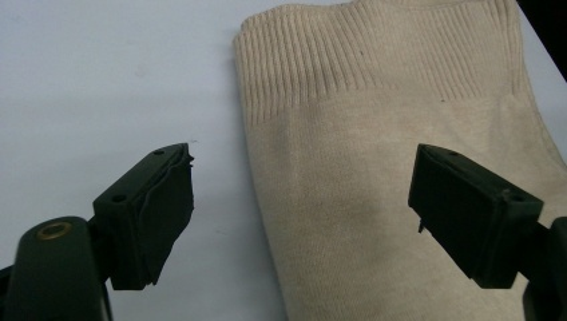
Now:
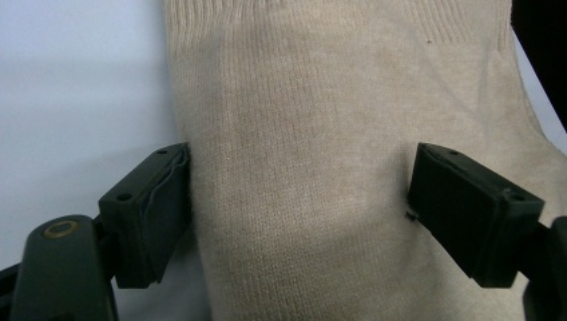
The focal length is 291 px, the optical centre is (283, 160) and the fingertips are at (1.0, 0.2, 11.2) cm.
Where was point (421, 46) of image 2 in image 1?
[435, 107]
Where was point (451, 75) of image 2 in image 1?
[463, 125]
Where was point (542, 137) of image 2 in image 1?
[560, 167]
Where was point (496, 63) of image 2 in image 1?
[511, 105]
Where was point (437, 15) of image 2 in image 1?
[451, 77]
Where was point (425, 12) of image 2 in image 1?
[440, 76]
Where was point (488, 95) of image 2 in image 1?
[504, 134]
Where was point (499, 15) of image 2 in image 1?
[511, 65]
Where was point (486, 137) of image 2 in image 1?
[501, 170]
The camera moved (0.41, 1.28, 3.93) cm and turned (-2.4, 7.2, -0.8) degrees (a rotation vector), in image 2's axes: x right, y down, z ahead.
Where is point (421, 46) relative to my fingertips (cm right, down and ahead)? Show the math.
Same point in image 1: (435, 107)
Lens distortion: small
With the camera's turn undone = (435, 107) rotated by (2.4, -7.2, 0.8) degrees = (393, 99)
Parallax in y = 99 - 46 = 53 px
Pixels from centre = 99 - 160 = -61 px
Depth = (focal length * move down - pixels from centre * move ahead) / parallax = (291 * 1.28 - (-61) * 3.93) / 53 = (372.48 - (-239.73)) / 53 = 612.21 / 53 = 11.6 cm
Right of the camera = (x - centre x) * depth / focal length = (421 - 283) * 11.6 / 291 = 5.5 cm
Down from the camera = (y - centre y) * depth / focal length = (46 - 160) * 11.6 / 291 = -4.5 cm
From the fingertips = (right, down, depth) - fingertips = (5.5, -4.5, 11.6) - (1.0, 0.2, 11.2) = (4.5, -4.7, 0.4) cm
Between the fingers? no
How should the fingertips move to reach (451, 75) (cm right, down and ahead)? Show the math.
Same point in image 1: (463, 125)
Lens distortion: small
With the camera's turn undone = (463, 125) rotated by (2.4, -7.2, 0.8) degrees = (417, 117)
Parallax in y = 117 - 75 = 42 px
Pixels from centre = 117 - 160 = -43 px
Depth = (focal length * move down - pixels from centre * move ahead) / parallax = (291 * 1.28 - (-43) * 3.93) / 42 = (372.48 - (-168.99)) / 42 = 541.47 / 42 = 12.9 cm
Right of the camera = (x - centre x) * depth / focal length = (451 - 283) * 12.9 / 291 = 7.4 cm
Down from the camera = (y - centre y) * depth / focal length = (75 - 160) * 12.9 / 291 = -3.8 cm
From the fingertips = (right, down, depth) - fingertips = (7.4, -3.8, 12.9) - (1.0, 0.2, 11.2) = (6.4, -4.0, 1.7) cm
Between the fingers? no
